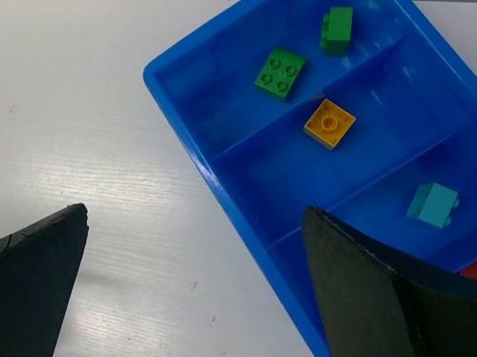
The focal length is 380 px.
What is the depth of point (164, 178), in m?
0.375
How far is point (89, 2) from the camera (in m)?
0.418
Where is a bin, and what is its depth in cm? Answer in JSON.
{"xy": [180, 121], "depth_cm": 29.1}
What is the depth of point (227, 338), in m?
0.344
